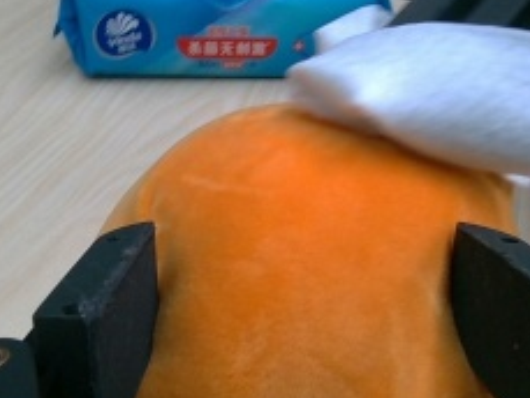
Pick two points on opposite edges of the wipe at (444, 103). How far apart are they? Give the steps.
Actual size ≈ 2.6 cm
Endpoints: (438, 155), (455, 24)
Size in the image = √((455 - 438)² + (155 - 24)²) = 132 px
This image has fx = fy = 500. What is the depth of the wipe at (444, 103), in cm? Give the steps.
Distance = focal length · actual size / size in the image = 500 · 2.6 / 132 = 9.8 cm
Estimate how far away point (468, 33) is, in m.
0.098
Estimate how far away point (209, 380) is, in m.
0.079
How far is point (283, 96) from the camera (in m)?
0.315
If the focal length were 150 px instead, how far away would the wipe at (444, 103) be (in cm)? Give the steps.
Distance = focal length · actual size / size in the image = 150 · 2.6 / 132 = 3.0 cm
